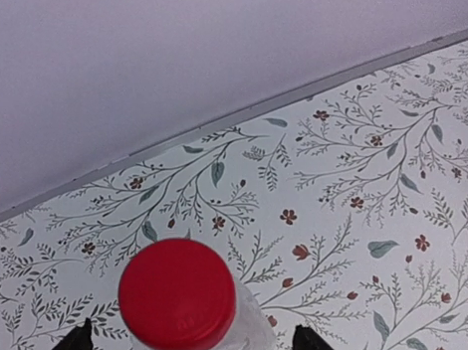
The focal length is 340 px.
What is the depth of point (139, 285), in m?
0.09
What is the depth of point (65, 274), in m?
0.34
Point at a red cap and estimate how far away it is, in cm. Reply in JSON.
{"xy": [177, 292], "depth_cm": 8.2}
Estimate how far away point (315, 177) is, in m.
0.35
